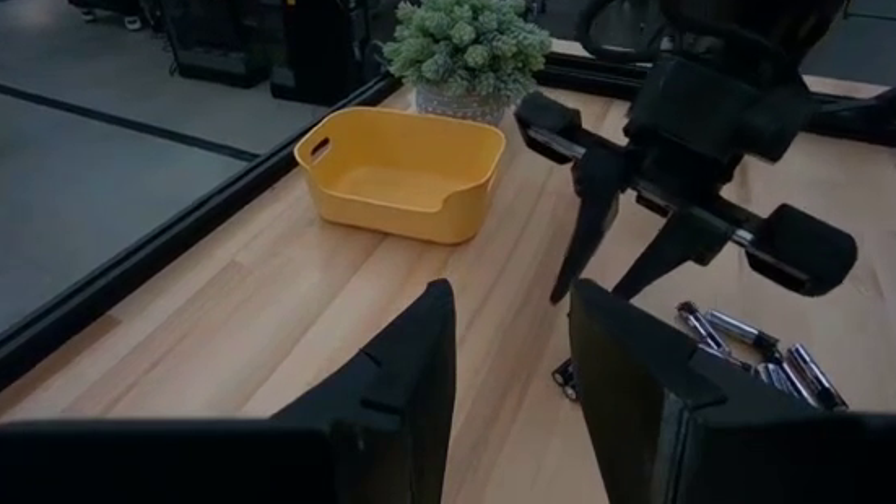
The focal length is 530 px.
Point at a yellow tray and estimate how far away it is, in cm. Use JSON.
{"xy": [399, 165], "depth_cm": 47.9}
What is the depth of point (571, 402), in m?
0.296
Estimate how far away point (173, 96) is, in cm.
262.5
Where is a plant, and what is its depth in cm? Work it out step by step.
Position in the image: (464, 49)
Opposite edges: (397, 15), (541, 67)
Size in the image = √((541 − 397)² + (67 − 15)²) = 153 px
Actual size ≈ 14.1 cm
Distance = focal length × actual size / size in the image = 530 × 14.1 / 153 = 48.8 cm
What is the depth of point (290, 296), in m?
0.361
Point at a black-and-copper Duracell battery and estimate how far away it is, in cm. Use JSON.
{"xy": [830, 395], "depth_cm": 28.6}
